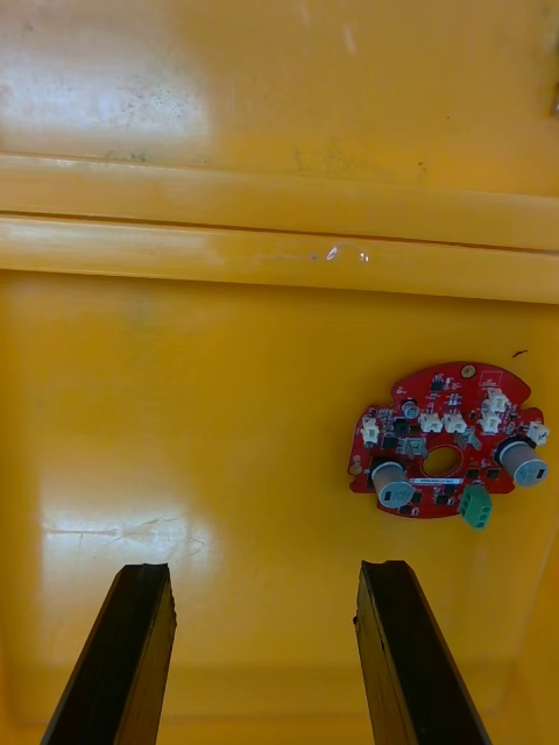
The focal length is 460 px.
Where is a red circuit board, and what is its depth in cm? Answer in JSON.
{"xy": [465, 389], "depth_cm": 20.5}
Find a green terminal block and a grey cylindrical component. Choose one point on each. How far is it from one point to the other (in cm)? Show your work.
Green terminal block: at (476, 505), depth ≈ 22.1 cm
Grey cylindrical component: at (390, 484), depth ≈ 20.5 cm
Gap across the image ≈ 4.9 cm
Depth gap = 22.1 - 20.5 = 1.6 cm
Distance = √(gap across the image² + depth gap²) = √(4.9² + 1.6²) = 5.2 cm
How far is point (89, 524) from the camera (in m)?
0.226
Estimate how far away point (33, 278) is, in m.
0.190
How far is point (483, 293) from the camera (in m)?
0.140
